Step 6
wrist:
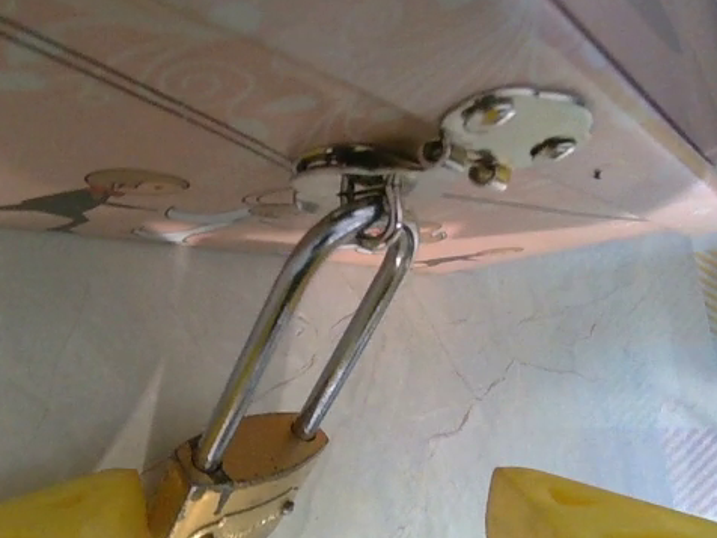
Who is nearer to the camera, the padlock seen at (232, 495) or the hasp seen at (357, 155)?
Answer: the hasp
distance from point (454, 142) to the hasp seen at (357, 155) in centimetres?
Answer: approx. 1.1 centimetres
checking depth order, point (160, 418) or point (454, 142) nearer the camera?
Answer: point (454, 142)
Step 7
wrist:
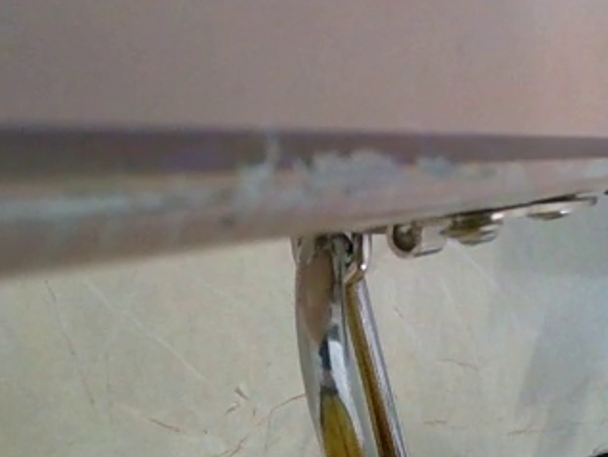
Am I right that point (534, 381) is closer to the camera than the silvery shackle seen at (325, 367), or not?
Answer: no
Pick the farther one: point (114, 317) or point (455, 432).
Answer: point (455, 432)
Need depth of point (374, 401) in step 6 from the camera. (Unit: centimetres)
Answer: approx. 15.9 centimetres
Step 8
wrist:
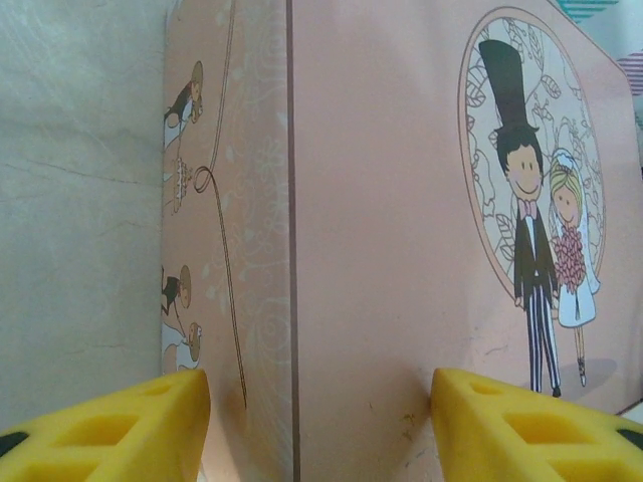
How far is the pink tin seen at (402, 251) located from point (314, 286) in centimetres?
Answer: approx. 2.8 centimetres
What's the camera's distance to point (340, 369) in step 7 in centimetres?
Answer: approx. 6.8 centimetres
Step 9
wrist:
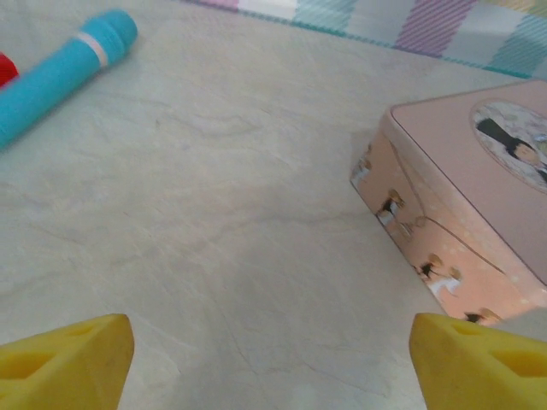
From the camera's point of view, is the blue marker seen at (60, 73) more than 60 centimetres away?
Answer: no
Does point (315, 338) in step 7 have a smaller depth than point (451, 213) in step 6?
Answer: yes
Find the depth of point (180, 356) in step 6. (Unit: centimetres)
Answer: approx. 11.4 centimetres
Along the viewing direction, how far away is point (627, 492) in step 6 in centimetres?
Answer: approx. 30.5 centimetres
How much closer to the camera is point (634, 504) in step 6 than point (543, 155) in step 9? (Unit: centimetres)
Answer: 20.0 centimetres
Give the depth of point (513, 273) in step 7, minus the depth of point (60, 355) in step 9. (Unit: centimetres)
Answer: 16.7 centimetres
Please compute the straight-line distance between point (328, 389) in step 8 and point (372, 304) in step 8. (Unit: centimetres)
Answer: approx. 2.2 centimetres
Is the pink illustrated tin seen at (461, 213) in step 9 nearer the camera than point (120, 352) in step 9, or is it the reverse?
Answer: point (120, 352) in step 9
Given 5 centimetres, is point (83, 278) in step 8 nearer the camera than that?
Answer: no
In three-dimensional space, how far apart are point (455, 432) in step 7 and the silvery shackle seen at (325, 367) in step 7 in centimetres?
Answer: approx. 15.3 centimetres
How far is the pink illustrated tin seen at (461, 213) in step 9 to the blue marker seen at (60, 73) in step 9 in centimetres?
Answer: approx. 35.6 centimetres
